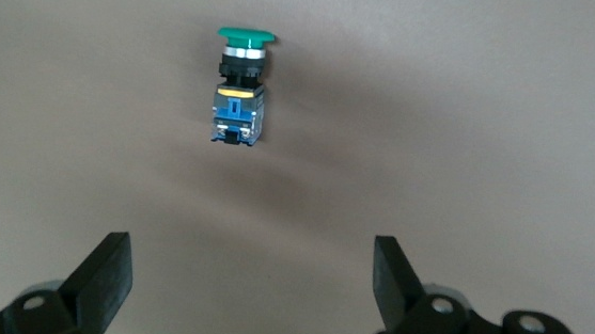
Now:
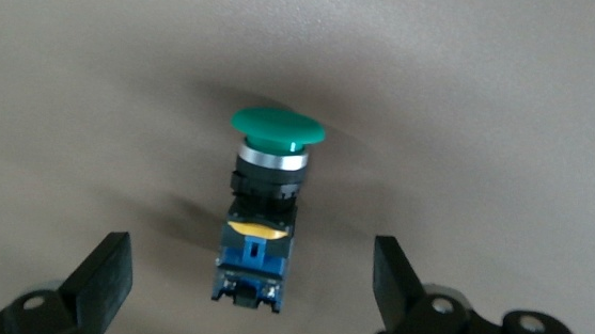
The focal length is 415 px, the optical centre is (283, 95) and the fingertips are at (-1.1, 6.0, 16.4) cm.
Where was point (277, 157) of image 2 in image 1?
[244, 50]
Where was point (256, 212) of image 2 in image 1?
[234, 85]
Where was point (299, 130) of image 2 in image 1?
[258, 34]
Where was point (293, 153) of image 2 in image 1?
[254, 47]
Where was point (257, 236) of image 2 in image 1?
[234, 96]
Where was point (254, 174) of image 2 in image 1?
[232, 61]
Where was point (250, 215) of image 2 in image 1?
[230, 85]
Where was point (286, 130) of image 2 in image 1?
[249, 34]
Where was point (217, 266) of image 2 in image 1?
[213, 120]
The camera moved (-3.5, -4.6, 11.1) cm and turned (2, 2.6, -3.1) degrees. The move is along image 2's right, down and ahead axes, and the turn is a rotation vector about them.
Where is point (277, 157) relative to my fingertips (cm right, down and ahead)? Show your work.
In image 1: (244, 50)
Lens distortion: small
Without the rotation = (244, 50) rotated by (-2, -2.6, 3.1) degrees = (227, 62)
Parallax in y = 62 - 157 = -95 px
Pixels from centre = 62 - 95 = -33 px
Depth = (focal length × move down - pixels from centre × move ahead) / parallax = (415 × (-4.6) - (-33) × 11.1) / (-95) = (-1909 - (-366.3)) / (-95) = -1542.7 / (-95) = 16.2 cm
Right of the camera = (x - centre x) × depth / focal length = (277 - 283) × 16.2 / 415 = -0.2 cm
Down from the camera = (y - centre y) × depth / focal length = (157 - 95) × 16.2 / 415 = 2.4 cm
Offset = (right, down, depth) - fingertips = (-0.2, 2.4, 16.2) - (-1.1, 6.0, 16.4) = (0.9, -3.6, -0.2) cm
If I closed now, would that point be between the fingertips? no
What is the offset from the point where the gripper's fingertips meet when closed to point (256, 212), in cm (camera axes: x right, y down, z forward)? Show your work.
In image 1: (234, 85)
Lens distortion: small
Without the rotation = (234, 85) rotated by (-2, -2.6, 3.1) degrees = (215, 96)
Parallax in y = 96 - 212 = -116 px
Pixels from centre = 96 - 95 = 1 px
Depth = (focal length × move down - pixels from centre × move ahead) / parallax = (415 × (-4.6) - 1 × 11.1) / (-116) = (-1909 - 11.1) / (-116) = -1920.1 / (-116) = 16.6 cm
Right of the camera = (x - centre x) × depth / focal length = (256 - 283) × 16.6 / 415 = -1.1 cm
Down from the camera = (y - centre y) × depth / focal length = (212 - 95) × 16.6 / 415 = 4.7 cm
Offset = (right, down, depth) - fingertips = (-1.1, 4.7, 16.6) - (-1.1, 6.0, 16.4) = (0.0, -1.3, 0.2) cm
If I closed now, would that point be between the fingertips? maybe
